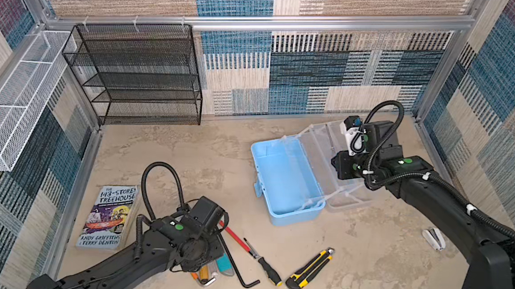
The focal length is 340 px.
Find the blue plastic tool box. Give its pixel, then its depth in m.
(288, 185), 1.050 m
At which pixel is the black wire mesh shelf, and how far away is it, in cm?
(155, 82), 116.2 cm
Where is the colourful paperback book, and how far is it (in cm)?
(109, 219), 94.9 cm
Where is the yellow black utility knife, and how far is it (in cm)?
(300, 278), 85.6 cm
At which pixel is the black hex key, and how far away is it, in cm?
(245, 284), 85.7 cm
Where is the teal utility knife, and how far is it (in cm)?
(225, 266), 88.6 cm
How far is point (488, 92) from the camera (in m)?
0.924
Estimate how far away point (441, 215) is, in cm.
54.1
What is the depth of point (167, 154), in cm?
114.2
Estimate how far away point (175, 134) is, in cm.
118.8
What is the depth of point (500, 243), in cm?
46.2
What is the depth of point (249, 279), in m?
0.868
